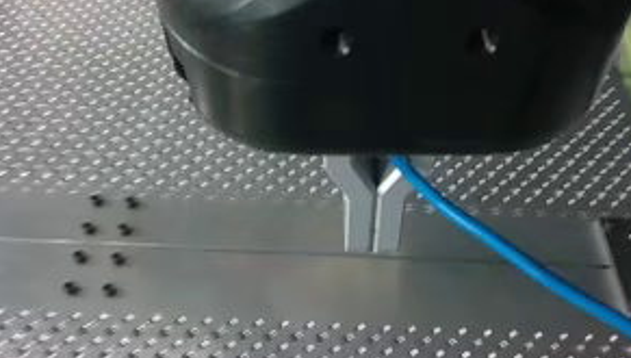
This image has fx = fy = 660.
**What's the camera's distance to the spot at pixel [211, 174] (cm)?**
60.9

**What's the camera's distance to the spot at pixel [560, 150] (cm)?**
65.1

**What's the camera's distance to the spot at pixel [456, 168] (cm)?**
62.9

